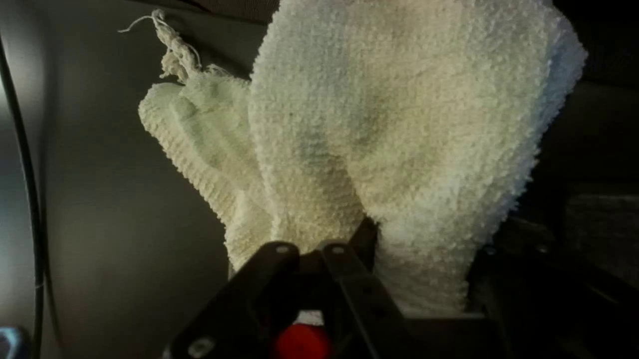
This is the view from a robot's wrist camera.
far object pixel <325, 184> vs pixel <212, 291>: Pixel <212, 291>
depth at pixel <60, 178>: 37.0 cm
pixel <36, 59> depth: 35.6 cm
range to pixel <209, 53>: 25.2 cm
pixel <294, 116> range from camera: 14.6 cm
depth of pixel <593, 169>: 15.9 cm
